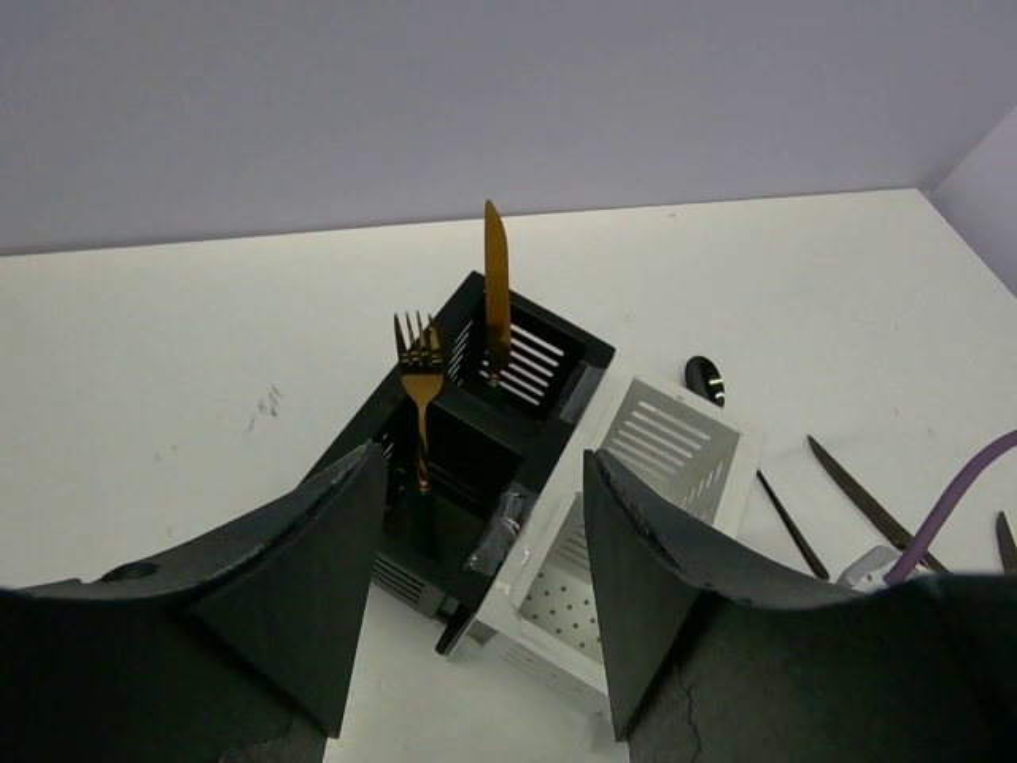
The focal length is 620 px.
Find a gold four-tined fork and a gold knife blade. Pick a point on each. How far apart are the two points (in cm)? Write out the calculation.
Gold four-tined fork: at (421, 364), depth ~ 33.9 cm
Gold knife blade: at (496, 245), depth ~ 38.8 cm
Difference in the image plane ~ 8.6 cm
Depth difference = 38.8 - 33.9 = 4.9 cm
Total distance = sqrt(difference in the image plane**2 + depth difference**2) = sqrt(8.6**2 + 4.9**2) = 9.9 cm
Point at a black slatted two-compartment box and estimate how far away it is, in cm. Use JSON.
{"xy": [493, 445], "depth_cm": 34.9}
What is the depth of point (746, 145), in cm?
65.5
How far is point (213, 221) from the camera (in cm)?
52.8
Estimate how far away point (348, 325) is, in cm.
52.1
